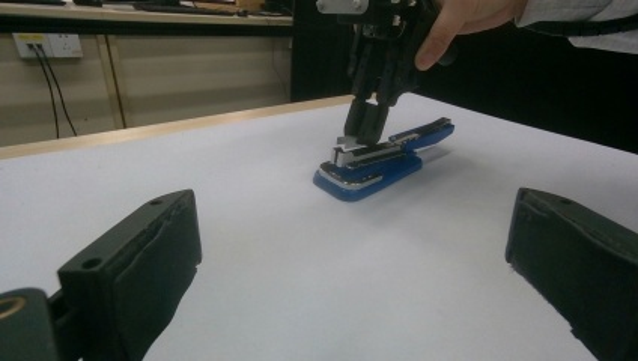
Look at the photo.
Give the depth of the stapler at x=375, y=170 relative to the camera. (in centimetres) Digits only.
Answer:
33.1
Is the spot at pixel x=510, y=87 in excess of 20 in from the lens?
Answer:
yes
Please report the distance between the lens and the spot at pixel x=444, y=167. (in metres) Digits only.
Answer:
0.392
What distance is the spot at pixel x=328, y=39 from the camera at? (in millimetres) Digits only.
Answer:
1156
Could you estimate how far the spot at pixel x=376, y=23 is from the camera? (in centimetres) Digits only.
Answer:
27.0
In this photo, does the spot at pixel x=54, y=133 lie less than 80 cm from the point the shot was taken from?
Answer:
no
